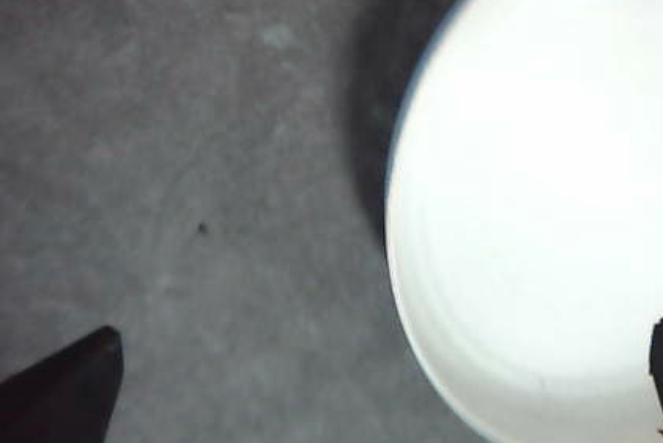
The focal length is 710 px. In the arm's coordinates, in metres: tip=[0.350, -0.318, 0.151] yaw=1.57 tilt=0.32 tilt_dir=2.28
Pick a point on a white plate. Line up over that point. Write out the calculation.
White plate: at (630, 172)
Going straight down, the gripper lands at: (303, 202)
Error right in the image ≈ 0.122 m
Error up in the image ≈ 0.006 m
Image right, in the arm's axes = (cos(yaw), sin(yaw)) = (cos(1.57), sin(1.57)) = (0.001, 1.000)
Image up, in the arm's axes = (-sin(yaw), cos(yaw)) = (-1.000, 0.001)
Move = error right × image right + error up × image up = 0.122 × (0.001, 1.000) + 0.006 × (-1.000, 0.001) = (-0.006, 0.122) m
Target = tip + move = (0.350, -0.318) + (-0.006, 0.122) = (0.344, -0.196) m
Distance to move = √((-0.006)² + 0.122²) = 0.122 m
Already lined up (within 0.02 m)? 0.122 ≥ 0.02, so no
